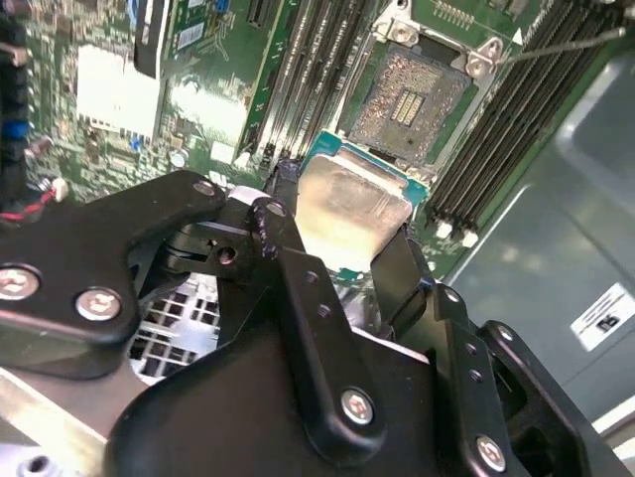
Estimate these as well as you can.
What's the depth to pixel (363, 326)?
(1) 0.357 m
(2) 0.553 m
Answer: 1
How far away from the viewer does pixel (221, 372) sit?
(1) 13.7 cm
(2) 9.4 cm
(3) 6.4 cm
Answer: 3
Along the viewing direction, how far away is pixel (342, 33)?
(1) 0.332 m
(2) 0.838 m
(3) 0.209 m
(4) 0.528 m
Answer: 3
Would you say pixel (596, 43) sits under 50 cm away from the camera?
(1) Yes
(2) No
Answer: 1
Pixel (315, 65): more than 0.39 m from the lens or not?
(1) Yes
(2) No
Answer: 2
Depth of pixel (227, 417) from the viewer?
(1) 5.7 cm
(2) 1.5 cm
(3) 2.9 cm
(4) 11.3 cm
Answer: 1
